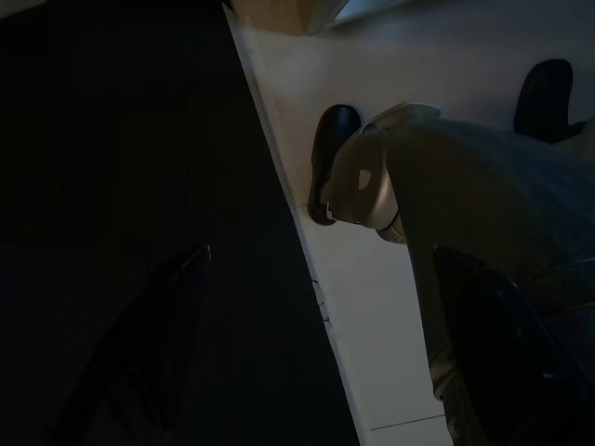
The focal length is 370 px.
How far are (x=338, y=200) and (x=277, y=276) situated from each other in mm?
334

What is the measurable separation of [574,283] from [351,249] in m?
0.515

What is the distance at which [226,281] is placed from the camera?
2.088ft

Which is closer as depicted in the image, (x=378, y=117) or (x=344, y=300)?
(x=378, y=117)

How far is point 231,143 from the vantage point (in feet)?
1.872

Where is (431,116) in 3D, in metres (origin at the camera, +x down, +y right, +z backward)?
(-0.071, 0.089, -0.245)

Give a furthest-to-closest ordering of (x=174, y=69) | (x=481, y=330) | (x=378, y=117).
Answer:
(x=174, y=69) > (x=378, y=117) > (x=481, y=330)

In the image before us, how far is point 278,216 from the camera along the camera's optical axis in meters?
0.605

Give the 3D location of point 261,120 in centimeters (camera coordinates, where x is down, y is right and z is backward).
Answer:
(-16.2, -5.6, -58.2)

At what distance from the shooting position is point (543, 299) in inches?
4.14

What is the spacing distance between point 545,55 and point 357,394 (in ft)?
2.170

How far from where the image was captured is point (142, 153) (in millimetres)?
572

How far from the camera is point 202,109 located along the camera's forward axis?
554 millimetres

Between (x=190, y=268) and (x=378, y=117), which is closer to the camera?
(x=190, y=268)

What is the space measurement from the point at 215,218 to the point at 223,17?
11.62 inches

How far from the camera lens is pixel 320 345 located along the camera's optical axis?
68.1cm

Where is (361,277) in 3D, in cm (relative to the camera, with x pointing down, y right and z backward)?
(9.2, 10.9, -63.7)

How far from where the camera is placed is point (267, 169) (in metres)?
0.580

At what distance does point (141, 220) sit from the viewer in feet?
1.967

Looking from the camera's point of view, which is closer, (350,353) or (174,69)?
(174,69)

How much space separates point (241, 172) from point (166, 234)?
0.162 m

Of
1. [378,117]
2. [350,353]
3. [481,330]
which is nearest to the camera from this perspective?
[481,330]

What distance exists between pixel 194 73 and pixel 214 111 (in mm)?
60
